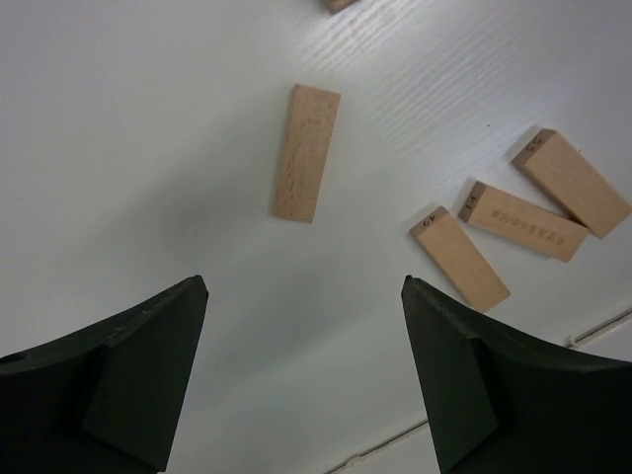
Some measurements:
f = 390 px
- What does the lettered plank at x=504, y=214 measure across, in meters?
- 0.024 m
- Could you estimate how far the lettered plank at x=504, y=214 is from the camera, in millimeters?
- 231 mm
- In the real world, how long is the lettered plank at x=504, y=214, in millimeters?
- 76 mm
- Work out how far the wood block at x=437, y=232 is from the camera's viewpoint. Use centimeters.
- 23.4 cm
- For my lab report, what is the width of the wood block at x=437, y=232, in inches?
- 0.9 in
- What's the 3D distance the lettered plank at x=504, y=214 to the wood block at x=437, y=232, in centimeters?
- 4.0 cm
